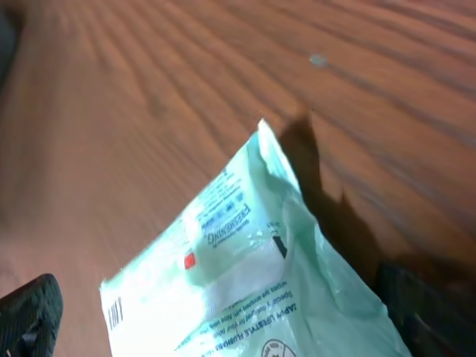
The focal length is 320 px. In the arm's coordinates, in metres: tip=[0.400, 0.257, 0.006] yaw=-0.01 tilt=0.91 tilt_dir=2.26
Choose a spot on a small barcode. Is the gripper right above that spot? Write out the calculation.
Small barcode: at (114, 323)
Where the gripper would land: (266, 286)
Gap right in the picture ≈ -0.083 m
Gap up in the picture ≈ -0.023 m
Picture right, in the arm's axes = (cos(yaw), sin(yaw)) = (cos(-0.01), sin(-0.01)) = (1.000, -0.010)
Picture up, in the arm's axes = (-sin(yaw), cos(yaw)) = (0.010, 1.000)
Move = gap right × picture right + gap up × picture up = -0.083 × (1.000, -0.010) + (-0.023) × (0.010, 1.000) = (-0.083, -0.022) m
Target = tip + move = (0.400, 0.257) + (-0.083, -0.022) = (0.317, 0.235) m
Length of the move = √((-0.083)² + (-0.022)²) = 0.086 m
Lined up (within 0.02 m)? 0.086 ≥ 0.02, so no
